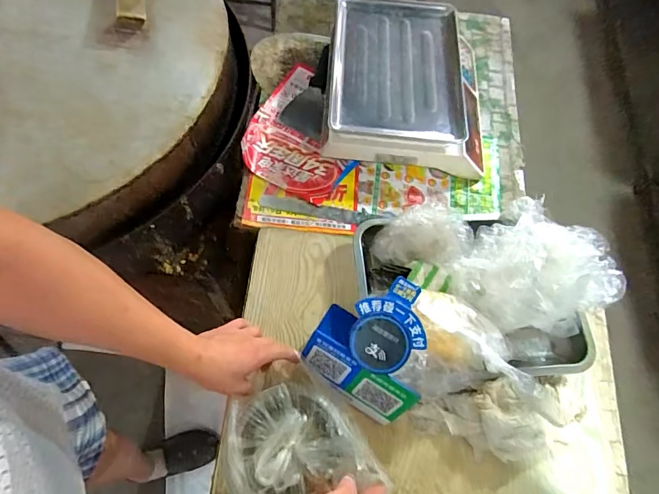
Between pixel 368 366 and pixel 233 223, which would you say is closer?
pixel 368 366

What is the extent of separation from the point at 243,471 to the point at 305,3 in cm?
99.3

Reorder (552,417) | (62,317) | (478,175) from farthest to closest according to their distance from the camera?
(478,175), (552,417), (62,317)

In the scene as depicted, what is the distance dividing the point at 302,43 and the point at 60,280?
80.4 cm

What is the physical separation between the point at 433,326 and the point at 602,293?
0.747 ft

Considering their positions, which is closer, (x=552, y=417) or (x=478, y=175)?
(x=552, y=417)

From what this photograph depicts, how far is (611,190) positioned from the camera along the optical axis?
180.2 centimetres

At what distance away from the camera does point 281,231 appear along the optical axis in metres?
0.749

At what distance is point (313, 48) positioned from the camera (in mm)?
954

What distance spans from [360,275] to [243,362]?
10.44 inches

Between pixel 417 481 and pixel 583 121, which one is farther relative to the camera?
pixel 583 121

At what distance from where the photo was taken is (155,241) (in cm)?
75.3

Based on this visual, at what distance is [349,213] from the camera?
2.576 feet

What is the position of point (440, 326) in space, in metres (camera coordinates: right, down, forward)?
(0.150, 0.107, 0.583)

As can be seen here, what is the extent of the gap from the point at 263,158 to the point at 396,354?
463 mm

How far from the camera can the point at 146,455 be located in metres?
1.205

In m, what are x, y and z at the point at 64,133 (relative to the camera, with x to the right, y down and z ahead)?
(-0.389, -0.167, 0.592)

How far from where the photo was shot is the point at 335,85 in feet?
2.662

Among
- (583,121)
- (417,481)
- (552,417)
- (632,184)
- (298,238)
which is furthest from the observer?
(583,121)

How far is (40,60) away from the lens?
0.596m

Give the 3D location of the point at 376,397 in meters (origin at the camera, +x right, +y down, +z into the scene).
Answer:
(0.065, 0.209, 0.596)

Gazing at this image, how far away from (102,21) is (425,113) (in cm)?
57.1

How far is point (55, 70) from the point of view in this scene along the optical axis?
1.976ft
